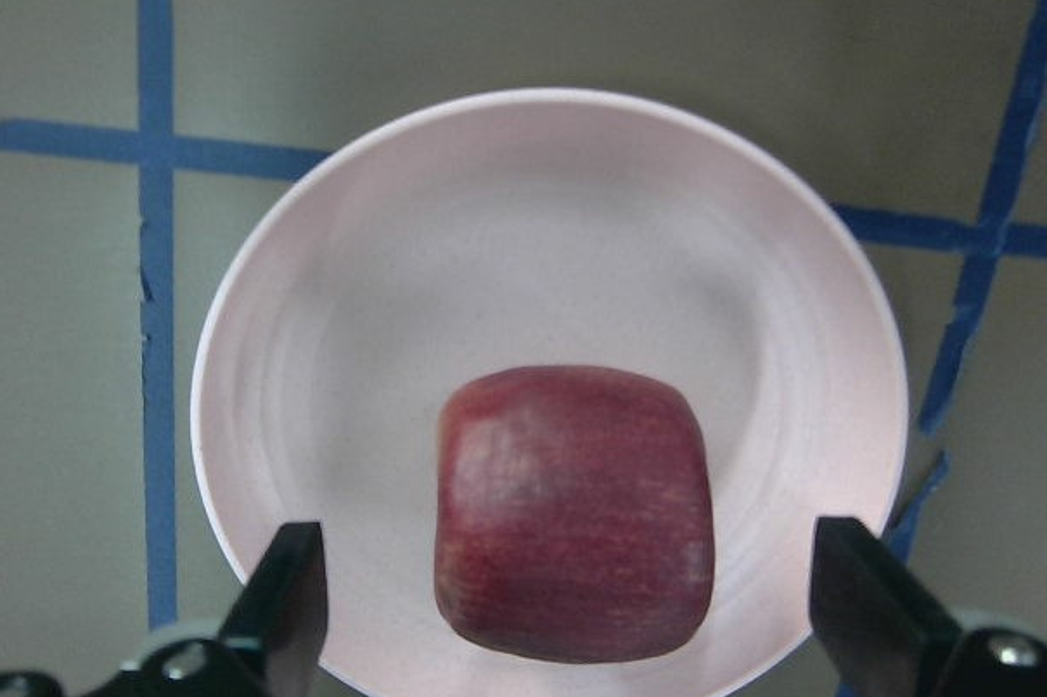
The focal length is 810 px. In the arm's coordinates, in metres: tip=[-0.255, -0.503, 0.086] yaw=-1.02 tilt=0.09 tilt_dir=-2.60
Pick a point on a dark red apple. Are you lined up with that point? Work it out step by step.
Dark red apple: pixel (575, 557)
Where the gripper would land: (562, 504)
Error right in the image ≈ 0.003 m
Error up in the image ≈ -0.011 m
Image right, in the arm's axes = (cos(yaw), sin(yaw)) = (cos(-1.02), sin(-1.02)) = (0.523, -0.852)
Image up, in the arm's axes = (-sin(yaw), cos(yaw)) = (0.852, 0.523)
Move = error right × image right + error up × image up = 0.003 × (0.523, -0.852) + (-0.011) × (0.852, 0.523) = (-0.008, -0.008) m
New position = tip + move = (-0.255, -0.503) + (-0.008, -0.008) = (-0.263, -0.511) m
Distance to move = √((-0.008)² + (-0.008)²) = 0.011 m
Lined up (within 0.02 m)? 0.011 < 0.02, so yes
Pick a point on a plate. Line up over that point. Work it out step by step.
Plate: pixel (499, 230)
Where the gripper would land: (562, 504)
Error right in the image ≈ -0.015 m
Error up in the image ≈ 0.049 m
Image right, in the arm's axes = (cos(yaw), sin(yaw)) = (cos(-1.02), sin(-1.02)) = (0.523, -0.852)
Image up, in the arm's axes = (-sin(yaw), cos(yaw)) = (0.852, 0.523)
Move = error right × image right + error up × image up = -0.015 × (0.523, -0.852) + 0.049 × (0.852, 0.523) = (0.034, 0.038) m
New position = tip + move = (-0.255, -0.503) + (0.034, 0.038) = (-0.221, -0.465) m
Distance to move = √(0.034² + 0.038²) = 0.051 m
Lined up already (within 0.02 m)? 0.051 ≥ 0.02, so no
